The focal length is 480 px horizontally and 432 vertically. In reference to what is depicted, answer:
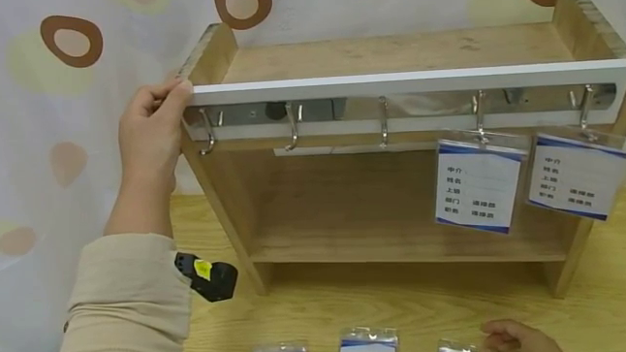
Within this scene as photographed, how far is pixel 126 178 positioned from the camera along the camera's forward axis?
0.375 meters

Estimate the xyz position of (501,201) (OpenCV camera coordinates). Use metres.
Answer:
(0.166, 0.024, 0.420)

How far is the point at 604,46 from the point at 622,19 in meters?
0.175

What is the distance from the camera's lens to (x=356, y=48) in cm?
54.7

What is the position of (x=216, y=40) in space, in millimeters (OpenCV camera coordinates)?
(-107, -166, 521)

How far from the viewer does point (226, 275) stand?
391 millimetres

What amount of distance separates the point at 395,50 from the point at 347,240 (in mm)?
258

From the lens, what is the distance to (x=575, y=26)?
44.7cm

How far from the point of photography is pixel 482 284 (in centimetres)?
64.0

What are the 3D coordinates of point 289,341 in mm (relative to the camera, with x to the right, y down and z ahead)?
(-29, 230, 629)

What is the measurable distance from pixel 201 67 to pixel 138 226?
21.4 centimetres

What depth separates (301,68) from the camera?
1.712 feet

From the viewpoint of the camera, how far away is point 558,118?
15.05 inches

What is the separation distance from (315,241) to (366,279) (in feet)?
0.400

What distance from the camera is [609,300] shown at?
594mm

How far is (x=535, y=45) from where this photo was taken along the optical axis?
49.6cm
